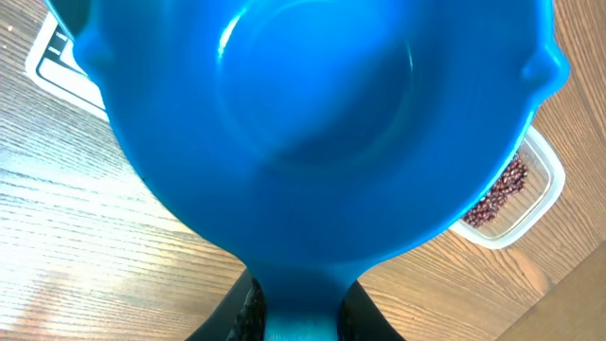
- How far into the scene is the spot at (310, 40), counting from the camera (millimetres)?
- roughly 99 millimetres
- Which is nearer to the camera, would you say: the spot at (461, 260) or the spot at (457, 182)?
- the spot at (457, 182)
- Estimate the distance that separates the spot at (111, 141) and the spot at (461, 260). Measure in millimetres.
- roughly 491 millimetres
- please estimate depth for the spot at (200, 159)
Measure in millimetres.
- roughly 84 millimetres
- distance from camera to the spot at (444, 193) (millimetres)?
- roughly 70 millimetres
